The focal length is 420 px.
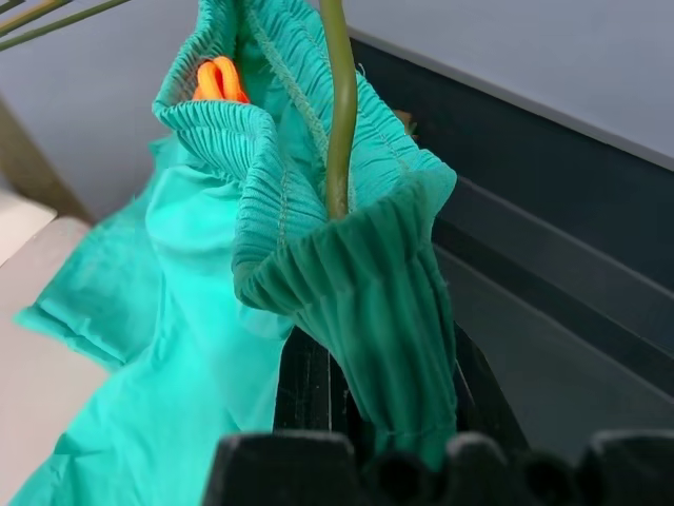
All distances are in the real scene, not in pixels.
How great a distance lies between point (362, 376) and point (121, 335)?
0.851 feet

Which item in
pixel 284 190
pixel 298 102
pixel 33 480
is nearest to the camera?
pixel 284 190

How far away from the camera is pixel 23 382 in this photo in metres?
0.30

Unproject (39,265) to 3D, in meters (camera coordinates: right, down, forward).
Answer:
(-0.265, 0.012, 0.368)

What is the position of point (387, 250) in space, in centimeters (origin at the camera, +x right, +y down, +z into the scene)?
(0.8, 0.0, 6.4)

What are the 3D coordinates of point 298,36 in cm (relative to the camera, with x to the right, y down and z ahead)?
(-1.2, -7.0, 13.5)

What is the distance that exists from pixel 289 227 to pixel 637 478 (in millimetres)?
66

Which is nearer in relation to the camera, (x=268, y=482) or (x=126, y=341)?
(x=268, y=482)

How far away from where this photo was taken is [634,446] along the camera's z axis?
0.05m

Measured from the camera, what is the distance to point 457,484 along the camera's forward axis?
0.05 m

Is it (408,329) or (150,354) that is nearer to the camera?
(408,329)

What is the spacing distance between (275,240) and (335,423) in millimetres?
37

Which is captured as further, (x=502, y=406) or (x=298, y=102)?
(x=298, y=102)

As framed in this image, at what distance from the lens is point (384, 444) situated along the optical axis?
6.2 centimetres

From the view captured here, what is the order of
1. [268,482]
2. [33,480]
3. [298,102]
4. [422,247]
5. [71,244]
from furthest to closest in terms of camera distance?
[71,244], [33,480], [298,102], [422,247], [268,482]

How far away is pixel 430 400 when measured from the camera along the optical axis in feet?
0.20

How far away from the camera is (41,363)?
1.014 ft

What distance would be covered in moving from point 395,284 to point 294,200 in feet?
0.11

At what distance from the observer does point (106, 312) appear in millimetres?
288

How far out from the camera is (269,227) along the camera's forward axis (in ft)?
0.27

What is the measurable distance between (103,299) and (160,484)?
0.14 m

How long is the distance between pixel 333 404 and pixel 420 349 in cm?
1.5

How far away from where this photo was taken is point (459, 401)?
63mm
